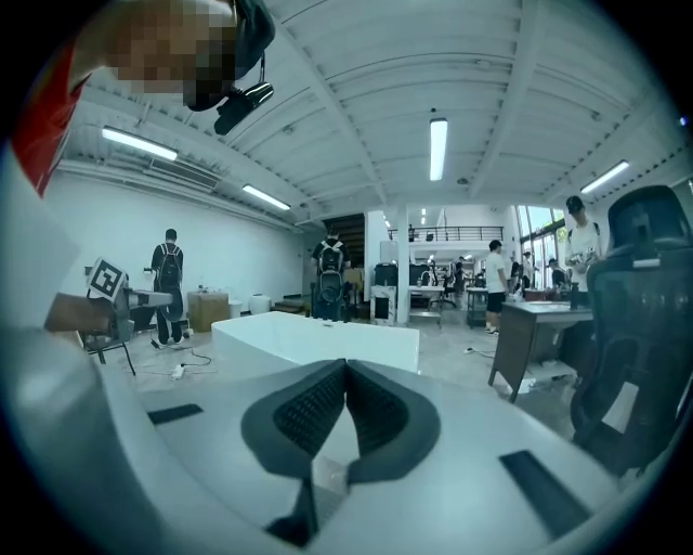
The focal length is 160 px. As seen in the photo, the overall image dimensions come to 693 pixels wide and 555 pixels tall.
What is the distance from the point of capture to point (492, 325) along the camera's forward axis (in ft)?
7.584

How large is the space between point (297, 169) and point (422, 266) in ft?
10.714

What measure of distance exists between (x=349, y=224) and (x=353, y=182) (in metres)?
1.652

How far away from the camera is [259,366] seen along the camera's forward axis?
778 mm

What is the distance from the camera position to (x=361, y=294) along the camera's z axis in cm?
418.6

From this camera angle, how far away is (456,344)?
212.2 cm

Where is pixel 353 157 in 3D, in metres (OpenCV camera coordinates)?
(0.081, -1.983, 2.325)

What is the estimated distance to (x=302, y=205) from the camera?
347.4 cm

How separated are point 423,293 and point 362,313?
58.52 inches

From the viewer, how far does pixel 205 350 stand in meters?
1.672

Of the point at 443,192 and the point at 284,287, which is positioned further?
the point at 284,287

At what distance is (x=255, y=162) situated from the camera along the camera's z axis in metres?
2.211

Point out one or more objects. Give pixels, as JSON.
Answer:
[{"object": "tub", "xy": [314, 338]}]

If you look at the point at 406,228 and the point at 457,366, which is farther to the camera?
the point at 406,228

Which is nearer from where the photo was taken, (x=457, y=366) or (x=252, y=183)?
(x=457, y=366)

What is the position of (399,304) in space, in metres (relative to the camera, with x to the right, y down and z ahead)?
(1.110, 0.561, 3.489)

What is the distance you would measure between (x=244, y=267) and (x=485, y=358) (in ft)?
16.893

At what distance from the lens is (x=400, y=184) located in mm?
3067
